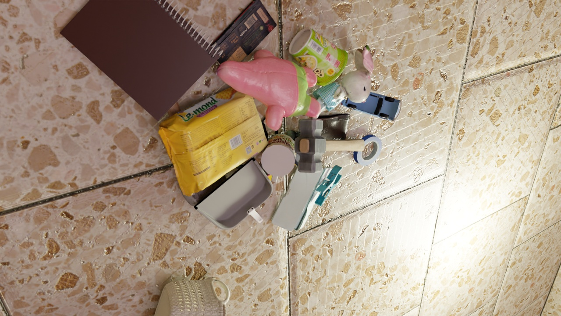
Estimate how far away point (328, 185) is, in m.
1.077
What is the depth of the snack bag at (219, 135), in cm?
82.3
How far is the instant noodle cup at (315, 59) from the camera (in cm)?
90.2
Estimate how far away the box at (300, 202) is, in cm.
109.5
